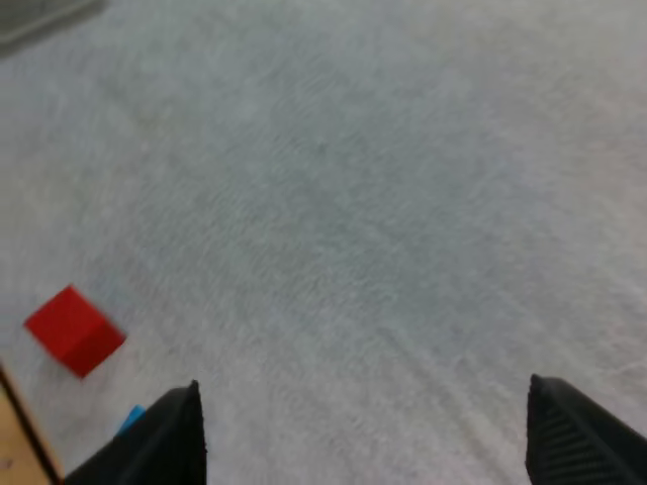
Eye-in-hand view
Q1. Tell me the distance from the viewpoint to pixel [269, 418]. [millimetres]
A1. 404 mm

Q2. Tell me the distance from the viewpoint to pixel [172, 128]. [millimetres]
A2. 544 mm

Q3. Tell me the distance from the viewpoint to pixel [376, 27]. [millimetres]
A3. 600 mm

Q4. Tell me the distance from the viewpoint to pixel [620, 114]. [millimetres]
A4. 525 mm

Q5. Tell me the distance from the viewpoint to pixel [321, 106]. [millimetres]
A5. 549 mm

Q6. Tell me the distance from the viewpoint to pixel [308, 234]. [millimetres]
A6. 477 mm

